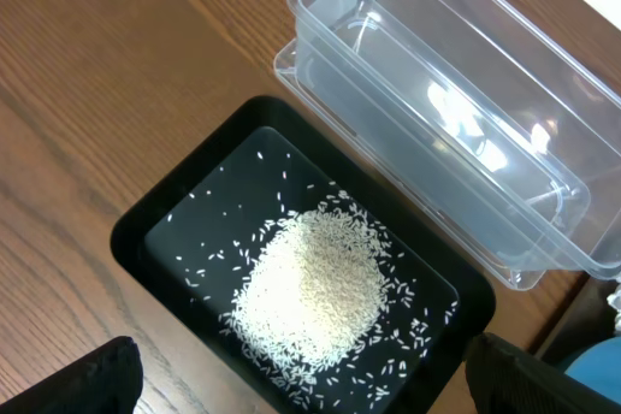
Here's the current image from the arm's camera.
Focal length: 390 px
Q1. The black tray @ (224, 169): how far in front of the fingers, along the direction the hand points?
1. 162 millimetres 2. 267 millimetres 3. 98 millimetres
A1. 2.

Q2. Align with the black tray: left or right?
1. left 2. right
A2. 1.

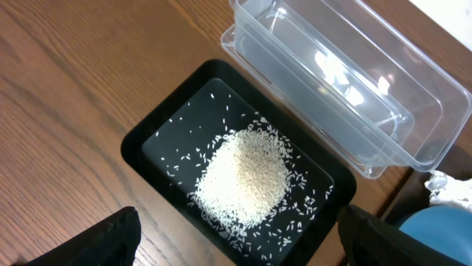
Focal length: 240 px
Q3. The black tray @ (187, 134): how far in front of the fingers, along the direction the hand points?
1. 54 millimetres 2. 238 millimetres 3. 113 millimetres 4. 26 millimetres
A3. 2.

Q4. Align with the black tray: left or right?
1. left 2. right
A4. 1.

